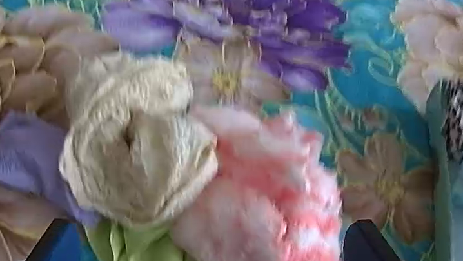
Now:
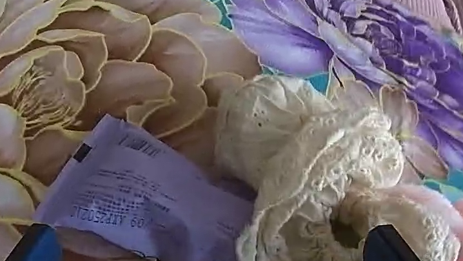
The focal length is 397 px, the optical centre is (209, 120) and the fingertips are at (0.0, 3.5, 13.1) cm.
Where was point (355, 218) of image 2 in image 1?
[133, 135]
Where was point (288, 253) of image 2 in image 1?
[100, 169]
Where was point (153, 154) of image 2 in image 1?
[29, 126]
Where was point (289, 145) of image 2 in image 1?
[82, 97]
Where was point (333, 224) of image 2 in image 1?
[129, 144]
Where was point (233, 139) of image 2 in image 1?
[68, 105]
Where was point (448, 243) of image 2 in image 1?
[193, 139]
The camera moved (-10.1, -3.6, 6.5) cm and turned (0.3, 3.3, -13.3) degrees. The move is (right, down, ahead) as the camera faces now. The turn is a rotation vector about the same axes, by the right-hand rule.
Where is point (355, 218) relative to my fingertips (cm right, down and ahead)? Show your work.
In image 1: (133, 135)
Lens distortion: large, but it mostly cancels out here
Corrected for the turn = (133, 135) rotated by (-0.3, -3.3, 13.3) degrees = (108, 116)
Shift in x = 108 − 355 = -247 px
Pixels from centre = 108 − 209 = -101 px
Depth = (focal length × move right − pixels from centre × move ahead) / shift = (397 × (-10.1) − (-101) × 6.5) / (-247) = (-4009.7 − (-656.5)) / (-247) = -3353.2 / (-247) = 13.6 cm
Right of the camera ≈ 5.4 cm
Down from the camera ≈ 3.6 cm
Offset = (right, down, depth) − fingertips = (5.4, 3.6, 13.6) − (0.0, 3.5, 13.1) = (5.4, 0.1, 0.5) cm
If I closed now, would that point be between the fingertips? no
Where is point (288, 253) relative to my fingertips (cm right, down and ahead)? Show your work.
In image 1: (100, 169)
Lens distortion: small
Corrected for the turn = (100, 169) rotated by (-0.3, -3.3, 13.3) degrees = (66, 142)
Shift in x = 66 − 288 = -222 px
Pixels from centre = 66 − 209 = -143 px
Depth = (focal length × move right − pixels from centre × move ahead) / shift = (397 × (-10.1) − (-143) × 6.5) / (-222) = (-4009.7 − (-929.5)) / (-222) = -3080.2 / (-222) = 13.9 cm
Right of the camera ≈ 2.9 cm
Down from the camera ≈ 4.9 cm
Offset = (right, down, depth) − fingertips = (2.9, 4.9, 13.9) − (0.0, 3.5, 13.1) = (2.9, 1.4, 0.8) cm
If I closed now, would that point be between the fingertips? maybe
